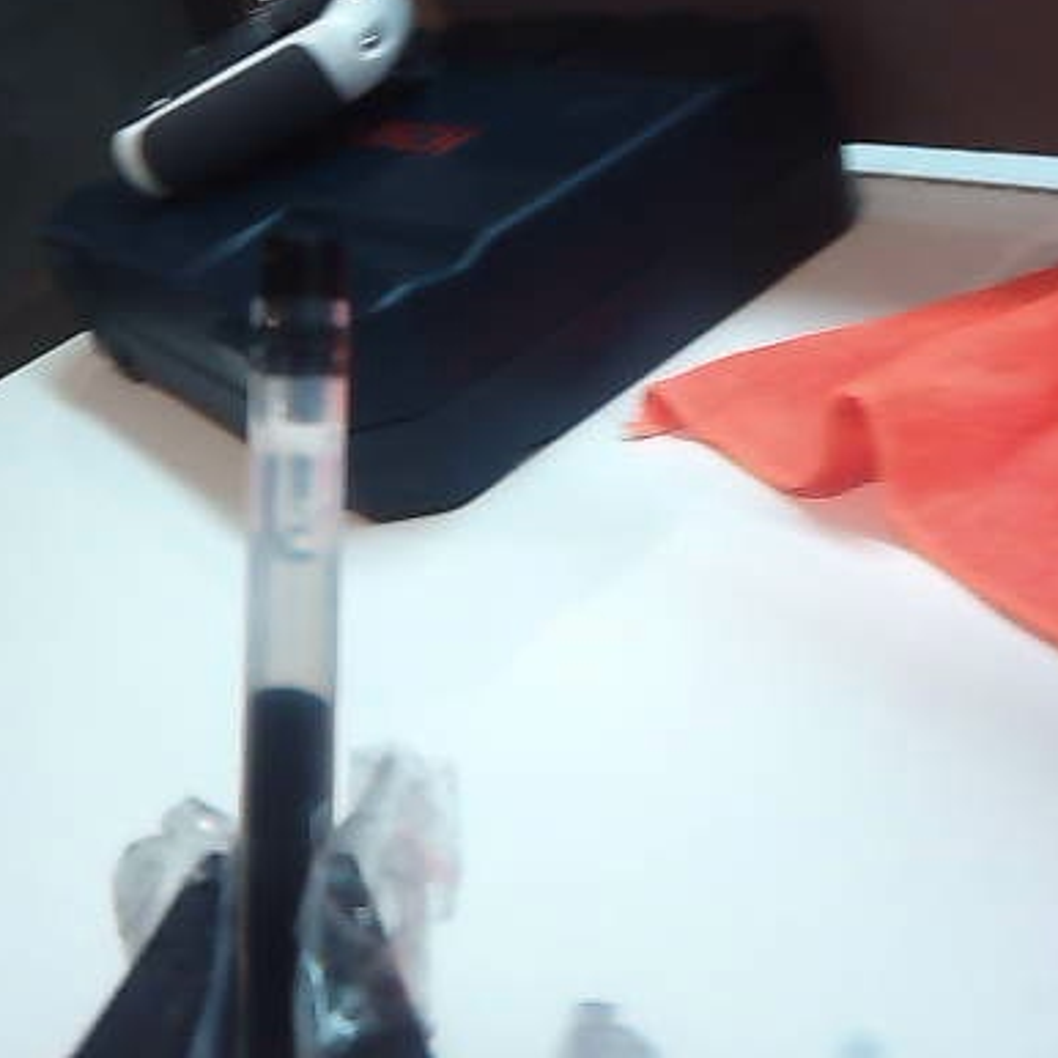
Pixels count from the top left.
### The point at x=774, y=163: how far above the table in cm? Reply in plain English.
Its height is 4.7 cm.

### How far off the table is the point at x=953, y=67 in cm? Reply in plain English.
It's 5.8 cm up.

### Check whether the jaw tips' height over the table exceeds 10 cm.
yes

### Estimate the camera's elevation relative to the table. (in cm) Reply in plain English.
It's 25.1 cm up.

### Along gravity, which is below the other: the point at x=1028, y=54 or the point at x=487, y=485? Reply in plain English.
The point at x=487, y=485 is lower.

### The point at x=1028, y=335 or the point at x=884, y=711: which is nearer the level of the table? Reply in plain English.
It's the point at x=884, y=711.

